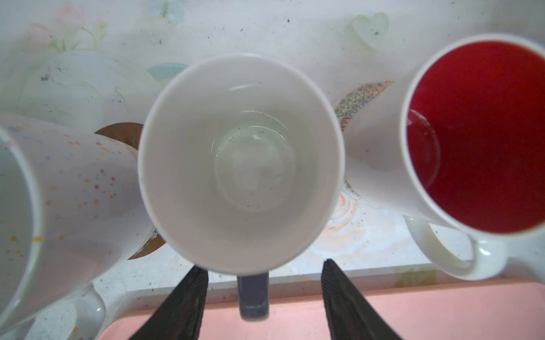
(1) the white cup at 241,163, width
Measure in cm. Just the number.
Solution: 8.4
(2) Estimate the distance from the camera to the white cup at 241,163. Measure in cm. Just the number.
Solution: 16.1
